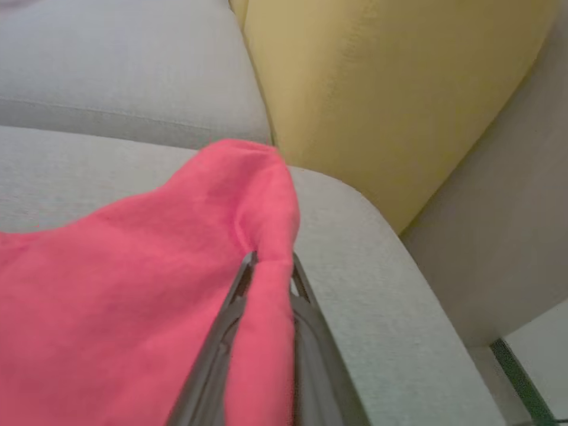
**Question:** The spot at (106, 144) is how far from the camera?
**Answer:** 29.3cm.

**Question:** How do the spot at (319, 33) and the spot at (476, 268) compare, which is closer to the camera?
**Answer:** The spot at (319, 33).

**Question:** Compare the depth of the spot at (123, 137) and the spot at (304, 14). Which is farther?
**Answer:** The spot at (304, 14).

